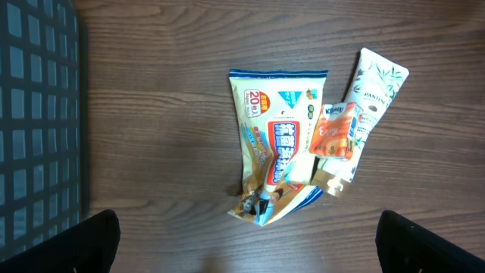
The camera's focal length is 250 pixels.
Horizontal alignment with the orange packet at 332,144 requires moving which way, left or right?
Right
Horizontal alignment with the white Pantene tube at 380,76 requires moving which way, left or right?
Right
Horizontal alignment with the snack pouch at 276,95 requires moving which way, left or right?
Right
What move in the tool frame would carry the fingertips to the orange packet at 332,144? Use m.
0.119 m to the right, 0.081 m down, 0.221 m forward
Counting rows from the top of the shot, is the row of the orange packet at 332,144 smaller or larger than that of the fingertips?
Smaller
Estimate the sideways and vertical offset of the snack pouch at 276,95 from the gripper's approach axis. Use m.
0.045 m to the right, 0.022 m down
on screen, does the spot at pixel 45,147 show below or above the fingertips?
Above
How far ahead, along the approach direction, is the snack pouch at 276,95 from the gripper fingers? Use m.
0.249 m
